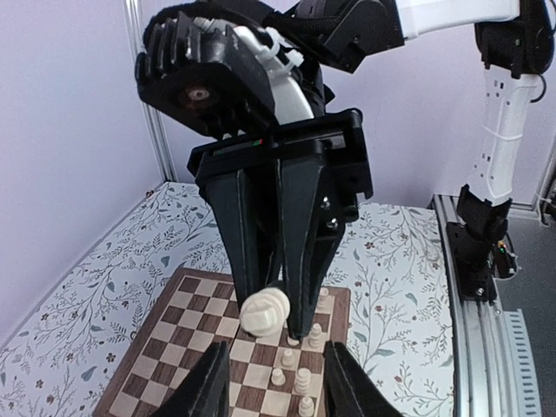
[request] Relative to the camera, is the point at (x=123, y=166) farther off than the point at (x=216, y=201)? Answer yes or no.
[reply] Yes
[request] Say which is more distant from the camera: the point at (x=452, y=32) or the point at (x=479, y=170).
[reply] The point at (x=452, y=32)
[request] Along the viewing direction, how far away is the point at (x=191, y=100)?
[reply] 92 millimetres
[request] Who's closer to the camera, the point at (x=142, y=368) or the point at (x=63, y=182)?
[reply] The point at (x=142, y=368)
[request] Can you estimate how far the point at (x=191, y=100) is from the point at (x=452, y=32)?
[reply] 607 millimetres
